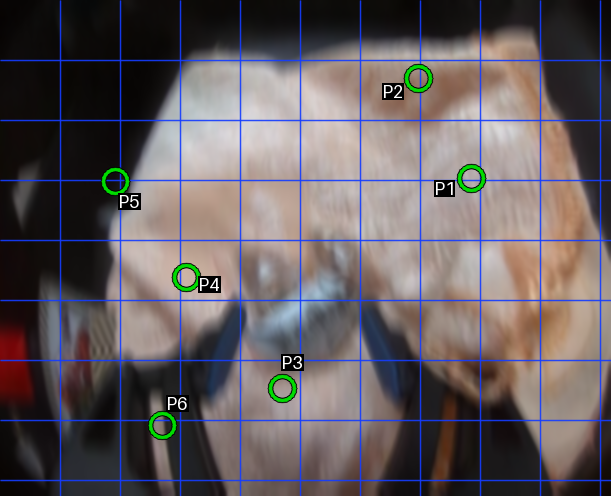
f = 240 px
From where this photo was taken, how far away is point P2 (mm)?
120mm
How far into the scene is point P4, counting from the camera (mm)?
176mm
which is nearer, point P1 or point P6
point P1
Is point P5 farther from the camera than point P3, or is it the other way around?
point P5
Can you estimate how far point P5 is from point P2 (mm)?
536mm
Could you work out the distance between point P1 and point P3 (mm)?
179mm
